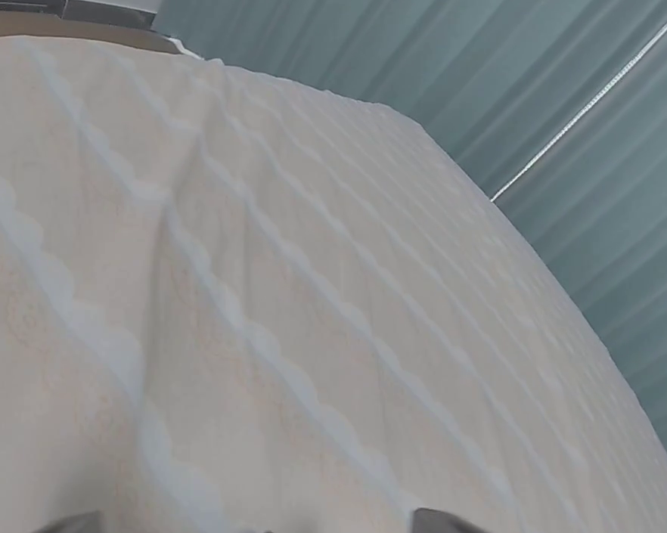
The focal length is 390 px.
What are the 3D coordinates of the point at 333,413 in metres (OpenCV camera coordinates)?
(0.002, 0.070, 0.180)

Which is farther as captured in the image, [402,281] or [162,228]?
[402,281]

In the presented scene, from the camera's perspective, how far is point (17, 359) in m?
0.10

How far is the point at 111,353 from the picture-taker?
0.405ft

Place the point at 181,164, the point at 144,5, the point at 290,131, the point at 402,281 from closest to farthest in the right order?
the point at 181,164
the point at 402,281
the point at 290,131
the point at 144,5

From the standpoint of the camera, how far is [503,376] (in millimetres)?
338

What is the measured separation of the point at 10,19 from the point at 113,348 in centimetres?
165.1

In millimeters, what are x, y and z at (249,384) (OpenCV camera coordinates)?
(-35, 50, 160)

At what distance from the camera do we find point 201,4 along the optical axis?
1.56 meters

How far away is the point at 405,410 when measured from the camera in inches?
8.52

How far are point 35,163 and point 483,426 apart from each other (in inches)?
12.66

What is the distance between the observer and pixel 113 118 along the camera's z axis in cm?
22.5

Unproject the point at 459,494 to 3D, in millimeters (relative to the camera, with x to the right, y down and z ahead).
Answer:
(76, 125, 199)

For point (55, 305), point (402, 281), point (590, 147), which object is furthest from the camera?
point (590, 147)

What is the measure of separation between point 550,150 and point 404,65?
0.54 meters

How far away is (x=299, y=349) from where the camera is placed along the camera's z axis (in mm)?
195

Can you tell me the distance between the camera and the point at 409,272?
0.35m

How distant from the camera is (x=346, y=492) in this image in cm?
15.3

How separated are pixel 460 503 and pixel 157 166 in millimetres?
263

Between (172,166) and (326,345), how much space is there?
14.3cm

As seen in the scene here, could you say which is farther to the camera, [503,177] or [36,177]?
[503,177]

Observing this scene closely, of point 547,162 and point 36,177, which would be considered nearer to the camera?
point 36,177

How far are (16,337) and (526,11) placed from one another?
1469 millimetres
